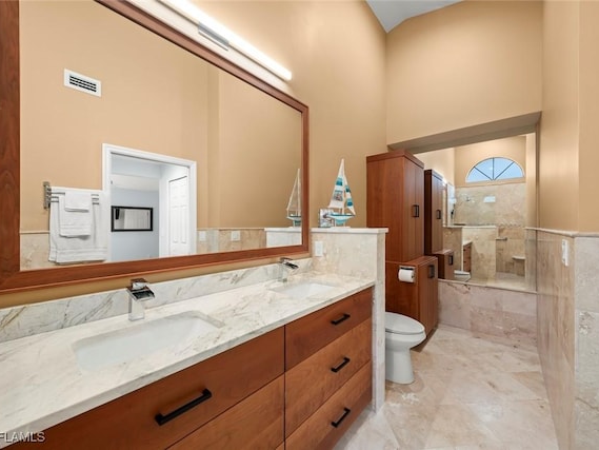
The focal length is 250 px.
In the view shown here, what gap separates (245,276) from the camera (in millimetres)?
1481

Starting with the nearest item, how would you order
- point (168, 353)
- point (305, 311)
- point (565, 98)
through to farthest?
point (168, 353) < point (305, 311) < point (565, 98)

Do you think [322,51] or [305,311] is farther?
[322,51]

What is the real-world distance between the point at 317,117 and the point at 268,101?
495 mm

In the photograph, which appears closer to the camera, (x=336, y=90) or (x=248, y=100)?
(x=248, y=100)

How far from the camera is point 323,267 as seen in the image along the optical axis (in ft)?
6.12

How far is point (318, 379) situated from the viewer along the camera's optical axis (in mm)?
1156

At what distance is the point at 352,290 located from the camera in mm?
1374

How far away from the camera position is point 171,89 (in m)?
1.23

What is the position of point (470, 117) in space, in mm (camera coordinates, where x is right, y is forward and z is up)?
(1684, 2436, 1056)

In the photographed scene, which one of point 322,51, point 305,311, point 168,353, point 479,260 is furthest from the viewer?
point 479,260

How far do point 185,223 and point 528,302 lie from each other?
3156 mm

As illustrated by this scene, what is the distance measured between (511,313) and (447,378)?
120 centimetres

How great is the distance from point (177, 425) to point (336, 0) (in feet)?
9.85

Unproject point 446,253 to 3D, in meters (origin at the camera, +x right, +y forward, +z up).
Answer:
(1.84, 3.09, -0.35)

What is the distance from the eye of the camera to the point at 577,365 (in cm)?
108

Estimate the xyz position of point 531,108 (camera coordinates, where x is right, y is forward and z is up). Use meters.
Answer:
(2.05, 2.16, 1.03)

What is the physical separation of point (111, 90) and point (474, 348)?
328 cm

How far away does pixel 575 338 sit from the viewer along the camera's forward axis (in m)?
1.09

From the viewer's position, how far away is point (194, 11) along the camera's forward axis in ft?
4.10

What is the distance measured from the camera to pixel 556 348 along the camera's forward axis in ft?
4.79

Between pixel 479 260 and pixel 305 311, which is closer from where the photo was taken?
pixel 305 311

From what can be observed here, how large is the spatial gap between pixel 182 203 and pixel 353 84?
2.00m
